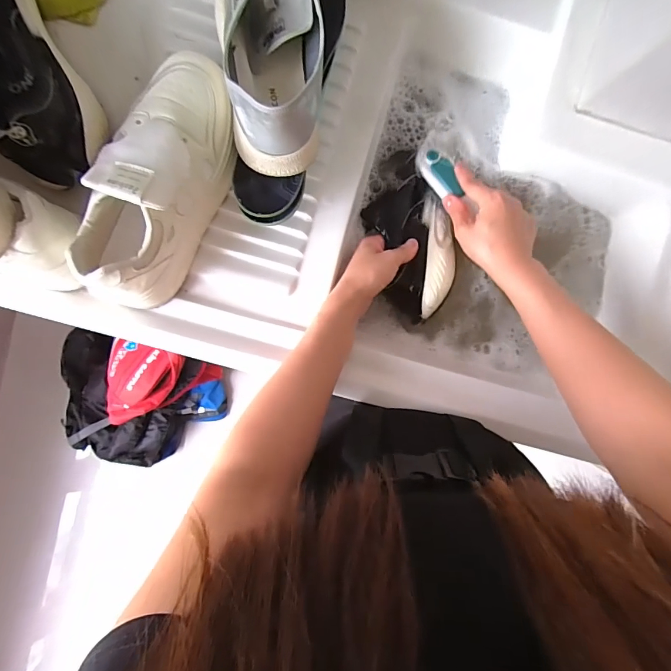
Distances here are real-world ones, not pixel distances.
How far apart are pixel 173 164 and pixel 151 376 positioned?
0.865m

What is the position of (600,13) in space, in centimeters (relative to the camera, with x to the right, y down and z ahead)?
(27.8, -33.9, 41.9)

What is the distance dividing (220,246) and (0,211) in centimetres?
19.5

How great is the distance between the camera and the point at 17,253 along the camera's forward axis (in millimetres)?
375

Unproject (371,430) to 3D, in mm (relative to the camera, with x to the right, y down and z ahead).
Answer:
(34, 91, 384)

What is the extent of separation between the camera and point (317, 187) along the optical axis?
1.517ft

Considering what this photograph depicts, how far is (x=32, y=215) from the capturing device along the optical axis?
0.354 meters

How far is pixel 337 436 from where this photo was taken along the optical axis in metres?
0.376

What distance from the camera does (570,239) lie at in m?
0.531

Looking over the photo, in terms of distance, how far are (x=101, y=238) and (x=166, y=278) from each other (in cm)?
7.0

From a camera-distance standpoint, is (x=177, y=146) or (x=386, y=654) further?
(x=177, y=146)

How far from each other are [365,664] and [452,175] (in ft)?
1.667

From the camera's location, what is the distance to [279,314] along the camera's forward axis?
18.45 inches

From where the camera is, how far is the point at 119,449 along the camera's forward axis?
1254mm

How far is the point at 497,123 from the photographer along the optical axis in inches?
20.49

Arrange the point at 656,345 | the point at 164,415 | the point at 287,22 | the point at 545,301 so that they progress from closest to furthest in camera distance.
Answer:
the point at 287,22 → the point at 545,301 → the point at 656,345 → the point at 164,415

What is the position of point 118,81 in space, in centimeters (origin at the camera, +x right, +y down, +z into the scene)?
(-24.2, -28.4, 44.5)

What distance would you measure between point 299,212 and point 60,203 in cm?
27.3

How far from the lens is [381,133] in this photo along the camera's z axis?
0.508m

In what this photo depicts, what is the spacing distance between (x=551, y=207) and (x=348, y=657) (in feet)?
1.774

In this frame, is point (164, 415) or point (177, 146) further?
point (164, 415)

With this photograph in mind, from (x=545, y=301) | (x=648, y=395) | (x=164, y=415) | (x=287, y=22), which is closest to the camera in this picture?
(x=648, y=395)

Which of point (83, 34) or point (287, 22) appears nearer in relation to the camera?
point (287, 22)
